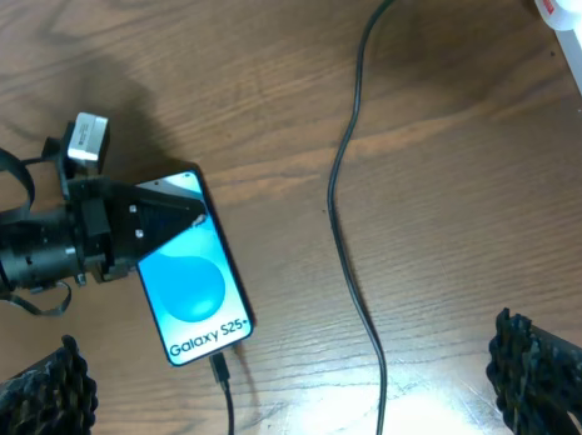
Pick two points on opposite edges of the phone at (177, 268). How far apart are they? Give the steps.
Physical size ≈ 7.8 cm
Endpoints: (143, 281), (228, 251)
Apparent size = √((228 - 143)² + (281 - 251)²) = 90 px
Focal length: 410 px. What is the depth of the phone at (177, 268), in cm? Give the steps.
Depth = focal length · physical size / apparent size = 410 · 7.8 / 90 = 35.5 cm
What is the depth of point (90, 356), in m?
0.406
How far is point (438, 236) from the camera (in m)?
0.317
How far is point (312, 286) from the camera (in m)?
0.344
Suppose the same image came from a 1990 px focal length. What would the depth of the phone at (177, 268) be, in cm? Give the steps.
Depth = focal length · physical size / apparent size = 1990 · 7.8 / 90 = 172.5 cm
